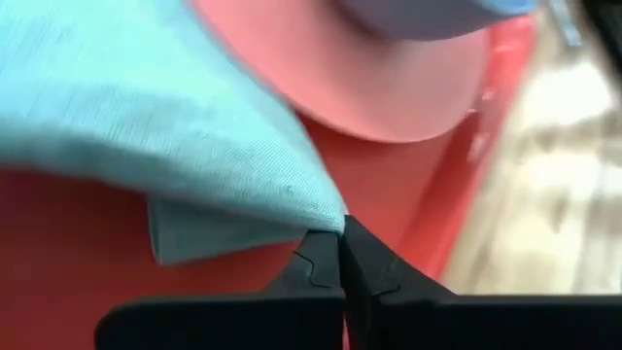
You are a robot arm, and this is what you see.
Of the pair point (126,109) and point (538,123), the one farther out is point (538,123).
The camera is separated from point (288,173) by 10.3 cm.
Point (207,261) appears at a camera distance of 12.6 cm.
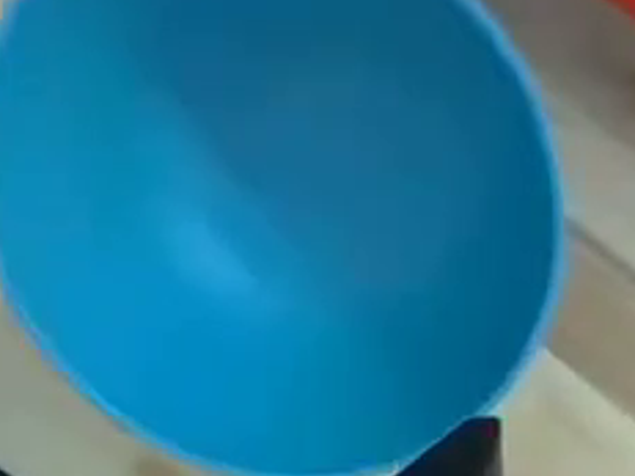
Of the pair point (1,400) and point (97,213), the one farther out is point (1,400).
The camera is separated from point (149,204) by 28.7 cm.
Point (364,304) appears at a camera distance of 28.4 cm.
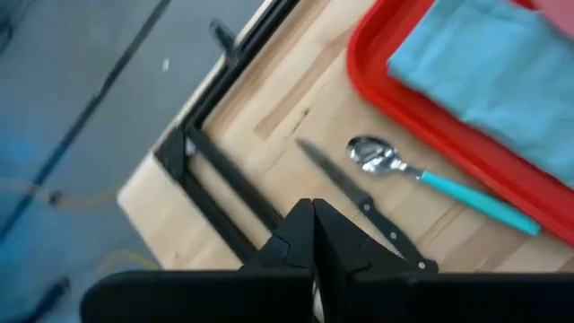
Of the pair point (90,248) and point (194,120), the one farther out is point (90,248).
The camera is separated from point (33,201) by 185.6 cm.
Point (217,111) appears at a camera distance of 41.0 cm.
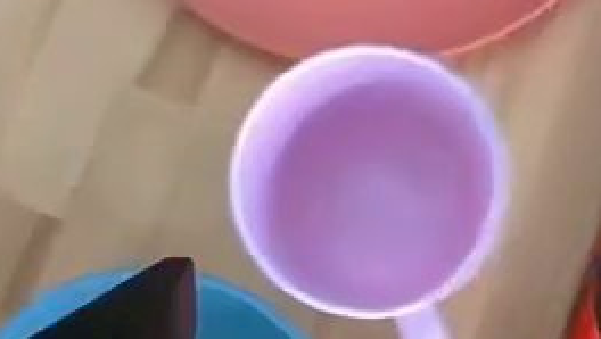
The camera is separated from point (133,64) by 33.7 cm.
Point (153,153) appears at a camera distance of 33.0 cm.
